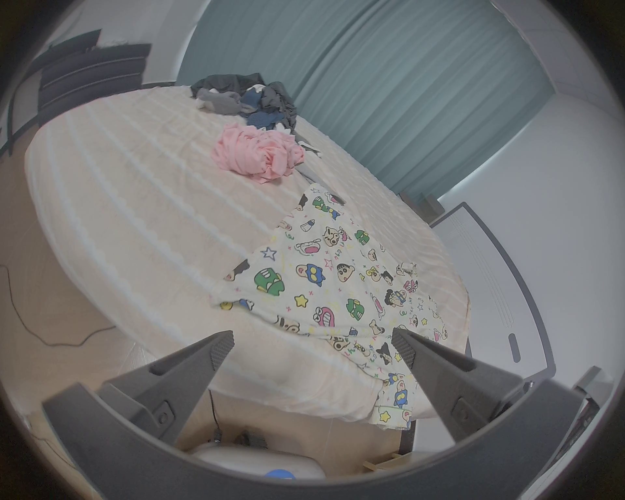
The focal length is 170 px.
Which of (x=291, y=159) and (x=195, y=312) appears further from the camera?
(x=291, y=159)

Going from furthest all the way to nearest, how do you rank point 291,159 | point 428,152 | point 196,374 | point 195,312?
point 428,152 > point 291,159 > point 195,312 > point 196,374

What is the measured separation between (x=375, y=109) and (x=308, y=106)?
23.10 inches

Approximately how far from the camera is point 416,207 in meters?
1.547

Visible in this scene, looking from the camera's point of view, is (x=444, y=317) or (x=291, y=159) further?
(x=444, y=317)

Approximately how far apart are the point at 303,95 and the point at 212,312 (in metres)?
1.722

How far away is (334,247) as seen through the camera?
382 mm

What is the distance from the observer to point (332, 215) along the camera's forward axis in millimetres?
467

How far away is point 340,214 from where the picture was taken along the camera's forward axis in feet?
1.610

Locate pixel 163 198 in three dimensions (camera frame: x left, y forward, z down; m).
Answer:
(0.249, 0.220, -0.087)

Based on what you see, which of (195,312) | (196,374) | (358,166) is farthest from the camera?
(358,166)

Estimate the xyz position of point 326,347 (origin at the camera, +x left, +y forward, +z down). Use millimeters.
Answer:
(-23, 253, 160)

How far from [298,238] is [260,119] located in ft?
1.782

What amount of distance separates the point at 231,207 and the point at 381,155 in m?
1.578

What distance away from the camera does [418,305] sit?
46.1 centimetres

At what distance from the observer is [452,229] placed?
122.5 cm

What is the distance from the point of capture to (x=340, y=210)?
503 millimetres

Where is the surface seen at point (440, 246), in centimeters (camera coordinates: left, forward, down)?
(-81.3, 91.1, -2.3)

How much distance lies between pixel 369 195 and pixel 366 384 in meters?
0.828

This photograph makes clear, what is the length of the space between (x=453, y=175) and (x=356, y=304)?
1.936 meters

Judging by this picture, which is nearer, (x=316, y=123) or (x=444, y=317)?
(x=444, y=317)

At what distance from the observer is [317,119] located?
4.232ft

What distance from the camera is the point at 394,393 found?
258 mm
